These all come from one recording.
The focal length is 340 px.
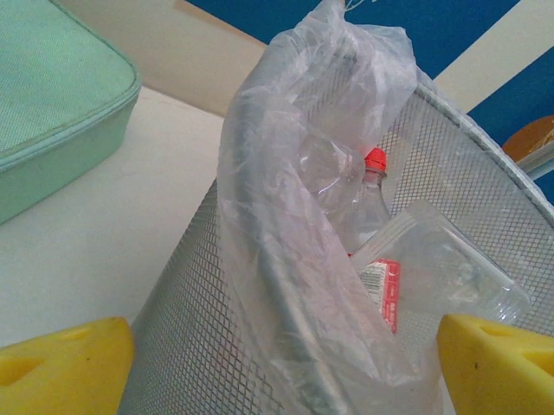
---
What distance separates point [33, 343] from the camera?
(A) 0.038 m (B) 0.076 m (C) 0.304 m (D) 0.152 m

B

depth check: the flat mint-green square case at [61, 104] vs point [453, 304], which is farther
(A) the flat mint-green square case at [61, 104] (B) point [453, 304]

A

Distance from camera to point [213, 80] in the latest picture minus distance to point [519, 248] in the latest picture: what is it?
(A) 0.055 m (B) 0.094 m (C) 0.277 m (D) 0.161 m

C

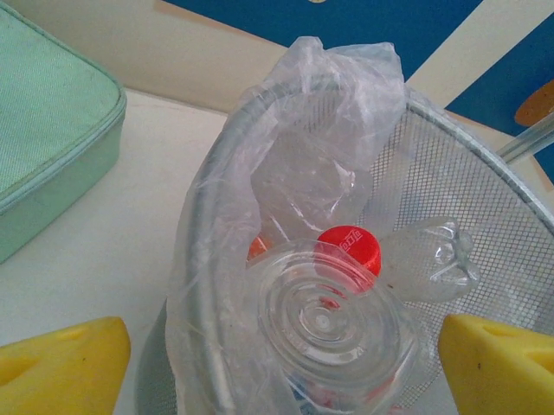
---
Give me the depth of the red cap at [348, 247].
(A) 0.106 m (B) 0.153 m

B

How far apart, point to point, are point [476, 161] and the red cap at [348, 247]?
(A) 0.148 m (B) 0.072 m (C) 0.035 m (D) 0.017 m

A

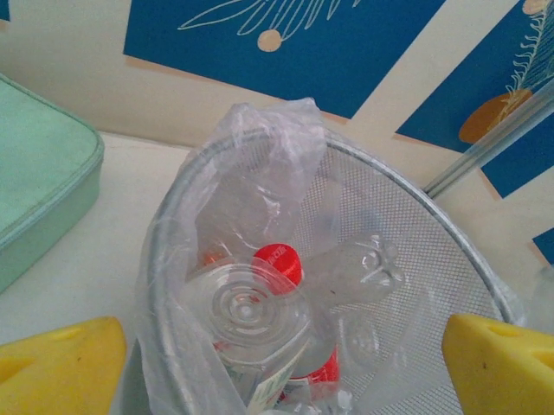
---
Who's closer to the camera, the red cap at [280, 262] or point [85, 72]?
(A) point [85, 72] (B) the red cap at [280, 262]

B

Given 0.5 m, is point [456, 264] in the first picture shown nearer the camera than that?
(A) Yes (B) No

A

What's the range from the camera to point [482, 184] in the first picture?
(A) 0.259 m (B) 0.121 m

A

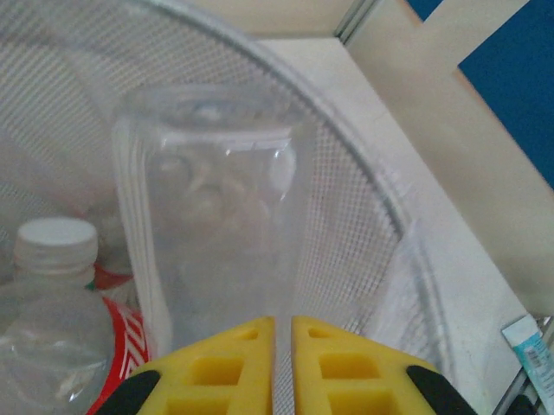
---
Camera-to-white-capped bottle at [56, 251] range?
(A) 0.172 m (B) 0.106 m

A

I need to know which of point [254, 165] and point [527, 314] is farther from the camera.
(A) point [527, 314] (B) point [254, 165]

A

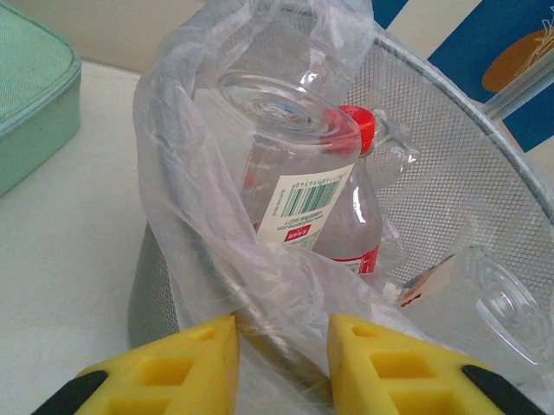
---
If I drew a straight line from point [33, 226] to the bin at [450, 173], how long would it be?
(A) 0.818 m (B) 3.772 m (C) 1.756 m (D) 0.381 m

D

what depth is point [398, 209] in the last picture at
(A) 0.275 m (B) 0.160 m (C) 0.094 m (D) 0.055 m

A

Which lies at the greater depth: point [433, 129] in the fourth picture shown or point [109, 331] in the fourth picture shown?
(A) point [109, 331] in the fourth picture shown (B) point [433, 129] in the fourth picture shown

B

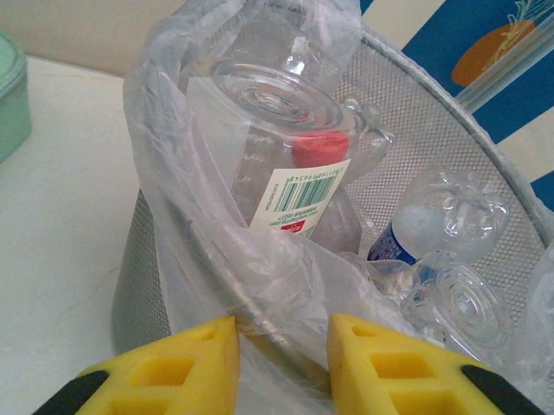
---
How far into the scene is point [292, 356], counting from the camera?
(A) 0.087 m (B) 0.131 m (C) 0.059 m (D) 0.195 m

A

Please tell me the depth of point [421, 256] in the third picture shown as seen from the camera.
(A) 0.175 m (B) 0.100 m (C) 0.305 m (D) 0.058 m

C

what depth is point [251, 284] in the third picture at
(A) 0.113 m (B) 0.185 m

B

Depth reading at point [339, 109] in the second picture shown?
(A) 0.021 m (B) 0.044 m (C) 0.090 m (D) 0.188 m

D

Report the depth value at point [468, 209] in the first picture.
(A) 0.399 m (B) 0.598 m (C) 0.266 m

C

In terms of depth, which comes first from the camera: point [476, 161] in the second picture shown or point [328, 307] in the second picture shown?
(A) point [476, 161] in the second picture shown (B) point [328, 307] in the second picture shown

B

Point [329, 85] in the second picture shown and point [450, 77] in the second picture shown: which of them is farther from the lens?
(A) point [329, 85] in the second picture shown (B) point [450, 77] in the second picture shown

B

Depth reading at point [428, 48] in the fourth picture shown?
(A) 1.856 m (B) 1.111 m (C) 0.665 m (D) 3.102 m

C

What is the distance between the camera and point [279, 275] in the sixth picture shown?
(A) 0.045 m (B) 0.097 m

B

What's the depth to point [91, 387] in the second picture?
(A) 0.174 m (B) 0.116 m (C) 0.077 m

C

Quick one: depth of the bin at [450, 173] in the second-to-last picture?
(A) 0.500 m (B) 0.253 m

B

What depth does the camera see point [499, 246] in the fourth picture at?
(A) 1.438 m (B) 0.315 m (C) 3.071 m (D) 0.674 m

D

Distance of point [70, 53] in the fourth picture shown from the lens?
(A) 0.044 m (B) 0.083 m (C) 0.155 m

C

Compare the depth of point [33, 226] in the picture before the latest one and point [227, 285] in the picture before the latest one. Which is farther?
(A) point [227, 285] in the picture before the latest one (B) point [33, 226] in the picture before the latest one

B

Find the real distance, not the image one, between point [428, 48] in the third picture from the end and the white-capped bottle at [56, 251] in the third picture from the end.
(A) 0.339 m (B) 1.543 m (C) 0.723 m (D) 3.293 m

C

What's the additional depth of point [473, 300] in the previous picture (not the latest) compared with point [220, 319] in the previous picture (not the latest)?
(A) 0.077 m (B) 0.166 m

A

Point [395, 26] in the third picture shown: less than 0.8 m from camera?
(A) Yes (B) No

A

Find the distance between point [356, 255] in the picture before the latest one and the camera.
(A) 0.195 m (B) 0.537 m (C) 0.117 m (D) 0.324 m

A

